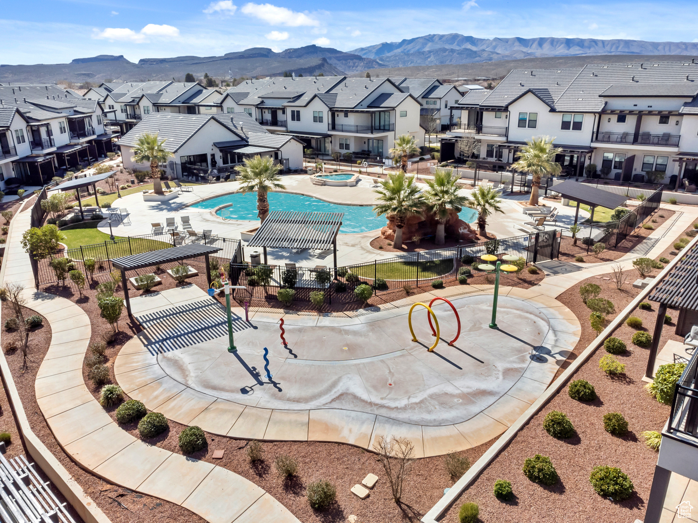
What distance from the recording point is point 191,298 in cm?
2227

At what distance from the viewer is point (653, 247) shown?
2881 centimetres

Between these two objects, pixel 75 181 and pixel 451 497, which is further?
pixel 75 181

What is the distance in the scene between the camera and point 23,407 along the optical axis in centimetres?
1439

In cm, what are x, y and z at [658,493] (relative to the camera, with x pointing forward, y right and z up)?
(866, 579, -434)

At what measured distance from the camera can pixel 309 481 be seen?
11.4 meters

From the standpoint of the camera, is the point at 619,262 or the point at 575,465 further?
the point at 619,262

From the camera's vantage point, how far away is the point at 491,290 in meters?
23.0

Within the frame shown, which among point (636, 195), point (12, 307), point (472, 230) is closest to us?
point (12, 307)

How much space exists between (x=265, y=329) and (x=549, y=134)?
137 feet

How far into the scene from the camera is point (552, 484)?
10625 millimetres

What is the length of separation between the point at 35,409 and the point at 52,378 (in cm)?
165

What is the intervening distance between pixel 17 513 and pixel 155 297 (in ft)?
43.4

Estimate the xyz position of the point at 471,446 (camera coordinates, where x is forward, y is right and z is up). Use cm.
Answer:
(1262, 334, -505)

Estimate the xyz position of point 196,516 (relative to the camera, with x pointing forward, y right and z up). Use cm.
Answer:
(1052, -346, -581)

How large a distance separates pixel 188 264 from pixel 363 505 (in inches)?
759

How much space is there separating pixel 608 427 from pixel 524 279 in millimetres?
12562

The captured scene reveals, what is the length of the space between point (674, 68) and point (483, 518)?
5327cm

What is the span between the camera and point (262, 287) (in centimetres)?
2330

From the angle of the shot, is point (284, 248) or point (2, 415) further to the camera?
point (284, 248)

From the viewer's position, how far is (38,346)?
1809 centimetres

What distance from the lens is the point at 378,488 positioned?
11180 mm

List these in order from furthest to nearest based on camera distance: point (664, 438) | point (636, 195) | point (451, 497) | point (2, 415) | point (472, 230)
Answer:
point (636, 195) → point (472, 230) → point (2, 415) → point (451, 497) → point (664, 438)
